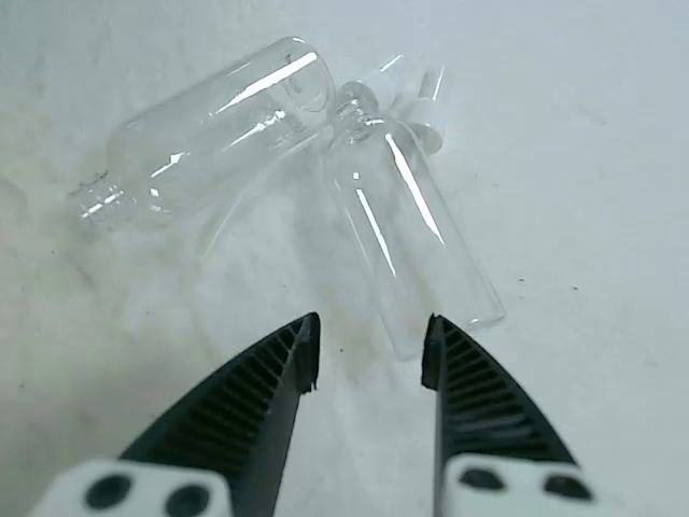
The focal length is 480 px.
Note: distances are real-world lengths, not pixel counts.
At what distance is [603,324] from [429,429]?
0.322 ft

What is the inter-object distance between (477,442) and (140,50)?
244 millimetres

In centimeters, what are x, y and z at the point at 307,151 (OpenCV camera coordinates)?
(-2.3, -5.1, 23.1)

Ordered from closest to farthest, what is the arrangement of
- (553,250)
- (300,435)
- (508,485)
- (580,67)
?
(508,485), (300,435), (553,250), (580,67)

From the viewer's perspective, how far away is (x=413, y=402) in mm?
185

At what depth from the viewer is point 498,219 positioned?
0.236 m

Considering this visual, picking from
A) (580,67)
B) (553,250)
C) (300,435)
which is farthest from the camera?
(580,67)

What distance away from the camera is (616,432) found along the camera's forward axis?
19.7cm

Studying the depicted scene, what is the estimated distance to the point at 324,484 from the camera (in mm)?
166

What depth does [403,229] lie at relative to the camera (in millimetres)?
220

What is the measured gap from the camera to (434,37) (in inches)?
11.43

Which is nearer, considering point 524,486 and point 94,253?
point 524,486

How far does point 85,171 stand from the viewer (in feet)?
0.671

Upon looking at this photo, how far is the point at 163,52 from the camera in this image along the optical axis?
245 millimetres

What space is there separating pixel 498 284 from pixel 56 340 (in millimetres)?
177

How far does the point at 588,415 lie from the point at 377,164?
143mm

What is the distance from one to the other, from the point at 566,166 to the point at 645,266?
0.212 ft

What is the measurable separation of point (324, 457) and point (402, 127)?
0.155 meters

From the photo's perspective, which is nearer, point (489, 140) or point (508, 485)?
point (508, 485)

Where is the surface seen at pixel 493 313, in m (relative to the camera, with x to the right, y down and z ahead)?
(0.060, 0.024, 0.211)

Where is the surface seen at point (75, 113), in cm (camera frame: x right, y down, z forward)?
(-12.5, -6.5, 21.8)

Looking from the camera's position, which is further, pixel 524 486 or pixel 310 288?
pixel 310 288

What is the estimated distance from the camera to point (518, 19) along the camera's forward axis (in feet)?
1.033
